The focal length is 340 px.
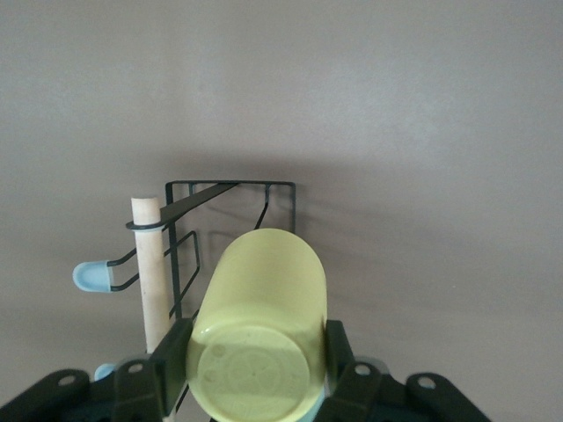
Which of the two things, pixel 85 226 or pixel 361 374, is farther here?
pixel 85 226

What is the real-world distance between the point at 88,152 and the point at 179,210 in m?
0.21

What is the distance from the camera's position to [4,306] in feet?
1.33

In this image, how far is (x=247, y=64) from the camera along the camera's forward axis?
317 millimetres

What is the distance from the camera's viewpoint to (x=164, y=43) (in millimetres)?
321

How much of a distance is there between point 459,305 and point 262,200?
22.7 cm

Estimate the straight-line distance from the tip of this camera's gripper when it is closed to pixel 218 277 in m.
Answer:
0.04

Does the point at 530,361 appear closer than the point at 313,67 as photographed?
No

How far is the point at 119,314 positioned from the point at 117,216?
0.12 m

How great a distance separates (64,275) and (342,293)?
314 millimetres

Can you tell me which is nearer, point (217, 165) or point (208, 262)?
point (217, 165)

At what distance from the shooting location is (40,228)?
37.8cm

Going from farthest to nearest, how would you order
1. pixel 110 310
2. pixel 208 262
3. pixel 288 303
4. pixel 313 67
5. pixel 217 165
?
1. pixel 110 310
2. pixel 208 262
3. pixel 217 165
4. pixel 313 67
5. pixel 288 303

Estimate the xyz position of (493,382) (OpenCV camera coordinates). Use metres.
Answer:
(0.222, 0.180, 0.356)

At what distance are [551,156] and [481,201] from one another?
0.229 ft

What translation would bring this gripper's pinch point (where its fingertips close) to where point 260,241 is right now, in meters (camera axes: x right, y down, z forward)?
(-0.002, -0.043, 0.028)

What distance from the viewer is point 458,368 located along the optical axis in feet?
1.17

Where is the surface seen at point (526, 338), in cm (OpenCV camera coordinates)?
(24.6, 12.9, 34.2)

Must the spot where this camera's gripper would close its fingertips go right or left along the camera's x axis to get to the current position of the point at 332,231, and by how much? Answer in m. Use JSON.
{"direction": "right", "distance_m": 0.060}

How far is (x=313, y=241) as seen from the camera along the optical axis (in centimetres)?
34.8

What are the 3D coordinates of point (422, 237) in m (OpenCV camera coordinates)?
(0.137, 0.025, 0.334)

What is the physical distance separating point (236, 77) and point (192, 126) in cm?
6.4

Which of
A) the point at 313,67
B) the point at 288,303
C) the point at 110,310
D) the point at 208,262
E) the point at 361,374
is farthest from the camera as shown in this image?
the point at 110,310

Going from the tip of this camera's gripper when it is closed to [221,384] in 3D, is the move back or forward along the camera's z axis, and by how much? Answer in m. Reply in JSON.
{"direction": "back", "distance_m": 0.034}

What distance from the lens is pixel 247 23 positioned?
31.0cm

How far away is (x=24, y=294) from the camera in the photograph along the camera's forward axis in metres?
0.40

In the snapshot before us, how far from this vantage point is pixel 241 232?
353mm
